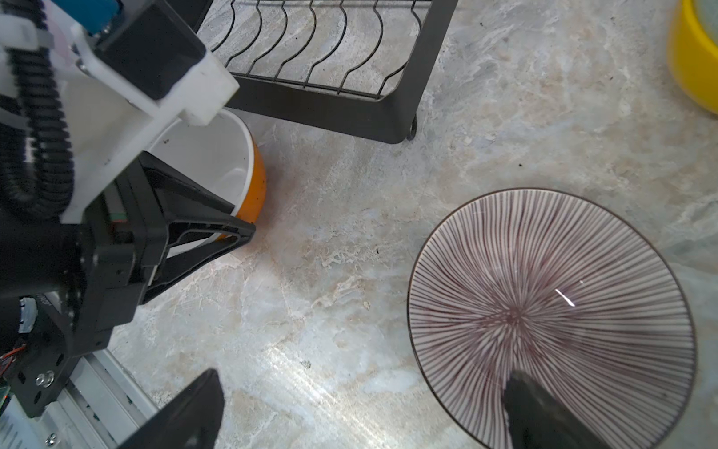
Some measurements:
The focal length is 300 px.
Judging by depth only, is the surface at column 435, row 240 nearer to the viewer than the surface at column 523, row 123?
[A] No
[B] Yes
[B]
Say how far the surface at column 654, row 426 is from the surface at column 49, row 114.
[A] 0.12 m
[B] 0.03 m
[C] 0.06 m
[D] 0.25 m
[D]
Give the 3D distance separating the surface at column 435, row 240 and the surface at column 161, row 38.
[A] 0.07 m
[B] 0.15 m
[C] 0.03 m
[B]
